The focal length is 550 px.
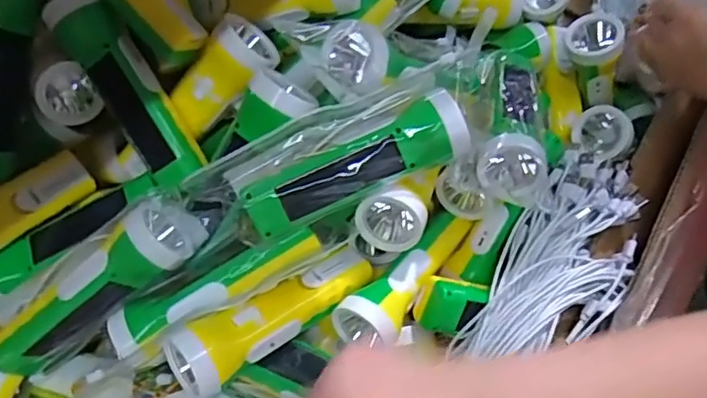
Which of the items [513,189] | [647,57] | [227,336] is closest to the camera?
[227,336]

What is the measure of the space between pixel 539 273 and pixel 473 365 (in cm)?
19.5

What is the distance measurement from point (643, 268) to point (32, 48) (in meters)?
0.527

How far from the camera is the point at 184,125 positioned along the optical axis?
45.4 centimetres

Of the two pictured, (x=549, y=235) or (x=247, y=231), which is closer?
(x=247, y=231)

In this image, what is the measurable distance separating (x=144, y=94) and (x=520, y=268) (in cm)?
32.8

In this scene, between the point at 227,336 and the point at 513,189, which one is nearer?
the point at 227,336

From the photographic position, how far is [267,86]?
39.9 centimetres

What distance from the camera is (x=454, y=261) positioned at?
1.635ft

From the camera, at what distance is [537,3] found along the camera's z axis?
589 millimetres

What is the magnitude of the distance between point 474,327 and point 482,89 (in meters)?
0.223

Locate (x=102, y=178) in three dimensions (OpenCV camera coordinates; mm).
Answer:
(-221, -18, 495)

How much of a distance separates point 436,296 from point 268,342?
0.436 ft

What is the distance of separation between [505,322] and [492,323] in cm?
1.1

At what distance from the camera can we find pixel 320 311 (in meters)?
0.430

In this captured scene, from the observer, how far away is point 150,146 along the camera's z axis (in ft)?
1.437

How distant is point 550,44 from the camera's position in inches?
22.33

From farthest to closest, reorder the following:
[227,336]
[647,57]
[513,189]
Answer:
1. [647,57]
2. [513,189]
3. [227,336]

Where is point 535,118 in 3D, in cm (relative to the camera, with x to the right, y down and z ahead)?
(15.5, -6.8, 47.0)

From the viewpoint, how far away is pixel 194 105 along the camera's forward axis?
454mm

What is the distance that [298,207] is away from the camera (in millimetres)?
398

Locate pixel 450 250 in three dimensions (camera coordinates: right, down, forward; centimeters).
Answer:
(8.6, 4.6, 48.7)

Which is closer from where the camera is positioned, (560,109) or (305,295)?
(305,295)
